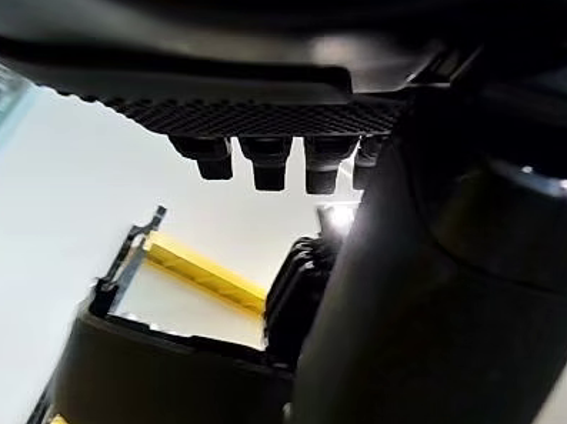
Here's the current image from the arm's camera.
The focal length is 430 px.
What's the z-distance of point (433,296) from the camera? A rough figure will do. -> 0.06 m
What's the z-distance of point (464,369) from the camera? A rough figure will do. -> 0.07 m
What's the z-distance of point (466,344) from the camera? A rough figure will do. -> 0.07 m
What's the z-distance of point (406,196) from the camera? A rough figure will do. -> 0.07 m
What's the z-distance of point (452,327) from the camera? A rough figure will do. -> 0.06 m
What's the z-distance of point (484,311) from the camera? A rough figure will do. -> 0.06 m
